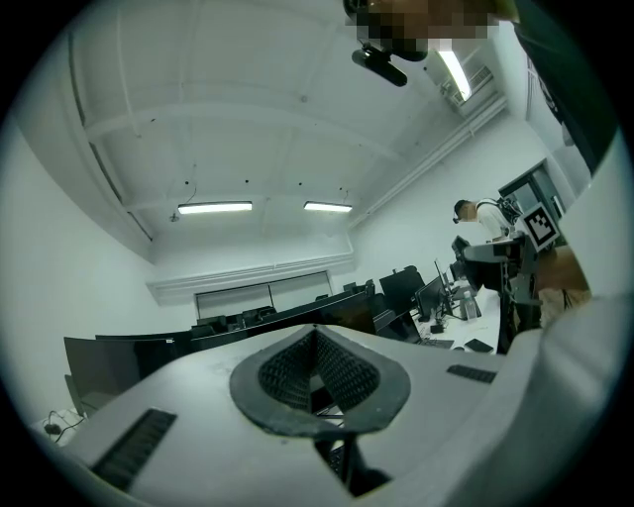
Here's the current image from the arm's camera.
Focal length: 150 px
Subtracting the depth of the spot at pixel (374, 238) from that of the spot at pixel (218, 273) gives -1.34 m.
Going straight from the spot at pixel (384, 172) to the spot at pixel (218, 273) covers 4.59 m.
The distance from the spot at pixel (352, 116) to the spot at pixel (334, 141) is 0.53 m.
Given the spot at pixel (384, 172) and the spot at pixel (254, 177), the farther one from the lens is the spot at pixel (384, 172).
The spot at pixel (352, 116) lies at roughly 1.85 m from the camera.
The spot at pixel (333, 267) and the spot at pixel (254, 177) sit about 3.43 m from each other.
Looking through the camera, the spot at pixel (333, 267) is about 4.80 m away.
